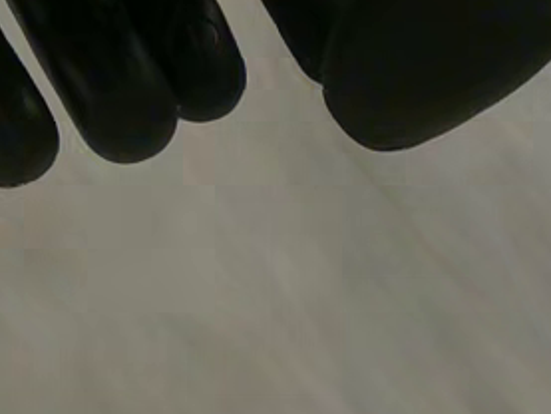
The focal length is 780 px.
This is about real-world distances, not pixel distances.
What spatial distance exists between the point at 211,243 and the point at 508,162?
27.0cm

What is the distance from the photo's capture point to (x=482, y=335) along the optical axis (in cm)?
68.2

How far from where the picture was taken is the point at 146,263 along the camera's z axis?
0.661m

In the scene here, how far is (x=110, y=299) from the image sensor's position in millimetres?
654

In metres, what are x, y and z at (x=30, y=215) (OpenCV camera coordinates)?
(-0.209, 0.007, 0.655)

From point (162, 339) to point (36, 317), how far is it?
0.349 feet

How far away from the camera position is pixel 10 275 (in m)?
0.648

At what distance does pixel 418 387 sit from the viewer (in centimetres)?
67.1

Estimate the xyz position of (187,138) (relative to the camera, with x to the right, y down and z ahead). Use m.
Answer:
(-0.077, -0.060, 0.676)

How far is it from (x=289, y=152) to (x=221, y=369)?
0.633 ft

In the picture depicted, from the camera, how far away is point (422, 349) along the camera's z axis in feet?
2.216

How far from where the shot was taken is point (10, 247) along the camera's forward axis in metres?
0.651

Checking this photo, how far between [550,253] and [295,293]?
0.224 m

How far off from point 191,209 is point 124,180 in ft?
0.209

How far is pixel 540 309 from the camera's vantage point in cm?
68.9

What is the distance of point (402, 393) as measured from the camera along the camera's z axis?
0.670 meters

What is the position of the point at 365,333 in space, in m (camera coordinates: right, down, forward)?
(0.074, 0.105, 0.672)

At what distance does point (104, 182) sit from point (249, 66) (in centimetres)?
16.3
